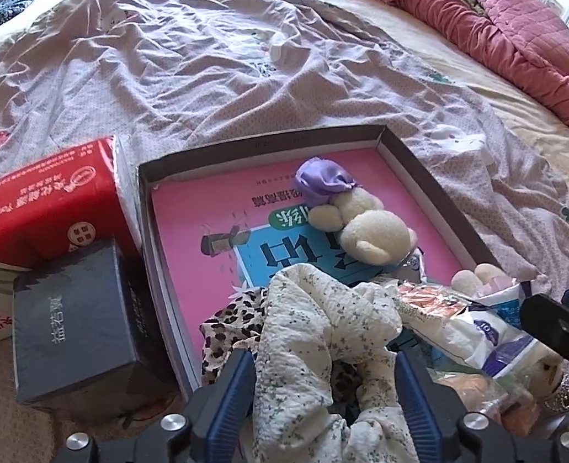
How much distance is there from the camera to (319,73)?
1.193 ft

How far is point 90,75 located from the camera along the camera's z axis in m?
0.363

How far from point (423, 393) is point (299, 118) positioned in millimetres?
303

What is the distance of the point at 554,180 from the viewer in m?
0.344

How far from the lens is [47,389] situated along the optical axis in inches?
4.56

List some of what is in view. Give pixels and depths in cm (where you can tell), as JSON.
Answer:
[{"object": "white floral scrunchie", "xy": [331, 380]}, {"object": "leopard-print scrunchie", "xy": [226, 330], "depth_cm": 16.8}, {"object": "red tissue pack", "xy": [16, 225]}, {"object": "purple bow", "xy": [323, 180], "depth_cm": 22.6}, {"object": "rumpled mauve sheet", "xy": [221, 65], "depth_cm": 41.0}, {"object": "pink quilt", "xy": [524, 32], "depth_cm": 56.0}]

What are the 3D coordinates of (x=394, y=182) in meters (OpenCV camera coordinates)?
(0.098, -0.046, 0.294)

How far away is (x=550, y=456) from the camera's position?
0.161 feet

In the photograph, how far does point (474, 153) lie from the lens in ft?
0.994

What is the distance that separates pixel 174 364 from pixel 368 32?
25.38 inches

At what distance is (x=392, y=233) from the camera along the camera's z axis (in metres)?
0.211

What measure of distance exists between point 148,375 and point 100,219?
0.084 m

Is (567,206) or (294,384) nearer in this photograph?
(294,384)

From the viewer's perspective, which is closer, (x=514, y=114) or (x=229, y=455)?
(x=229, y=455)

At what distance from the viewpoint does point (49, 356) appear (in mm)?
125

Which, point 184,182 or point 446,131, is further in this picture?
point 446,131

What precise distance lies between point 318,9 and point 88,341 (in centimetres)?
65.1

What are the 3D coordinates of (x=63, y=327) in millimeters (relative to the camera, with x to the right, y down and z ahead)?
(-109, 42, 134)
